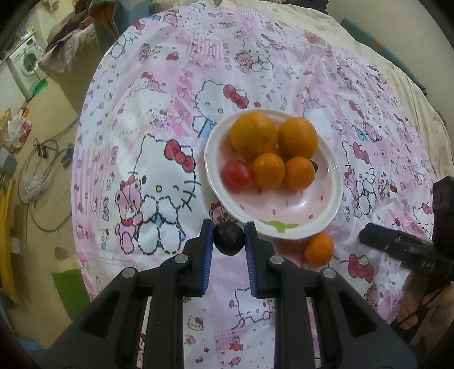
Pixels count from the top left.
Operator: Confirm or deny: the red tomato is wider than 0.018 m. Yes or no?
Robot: Yes.
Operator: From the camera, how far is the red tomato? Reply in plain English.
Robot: Around 0.196 m.
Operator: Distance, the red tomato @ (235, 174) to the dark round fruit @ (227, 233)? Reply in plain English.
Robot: Estimated: 0.099 m.
